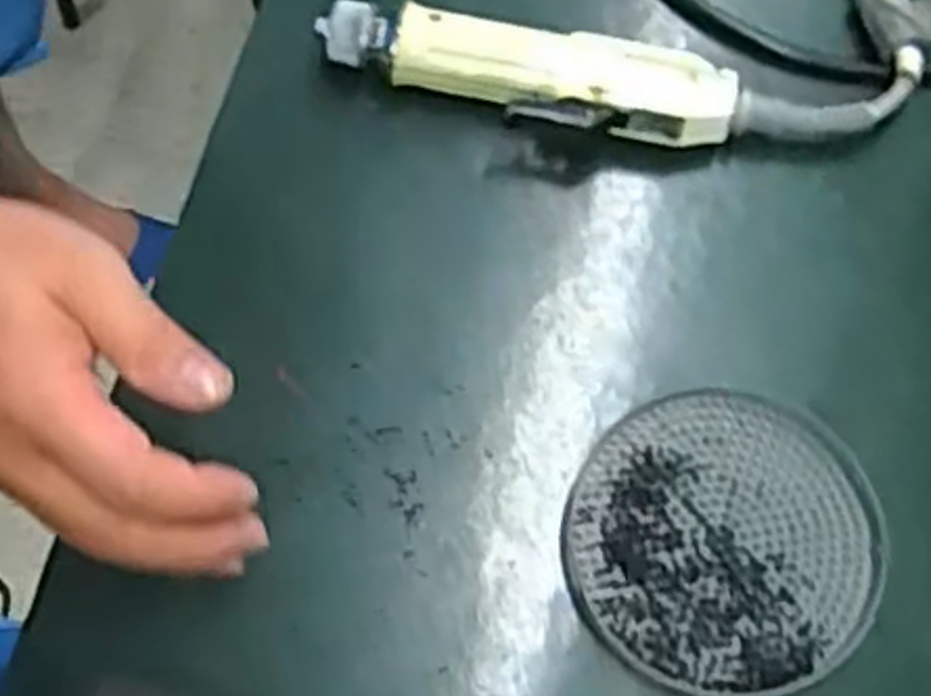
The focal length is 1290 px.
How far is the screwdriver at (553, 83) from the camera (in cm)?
53.9
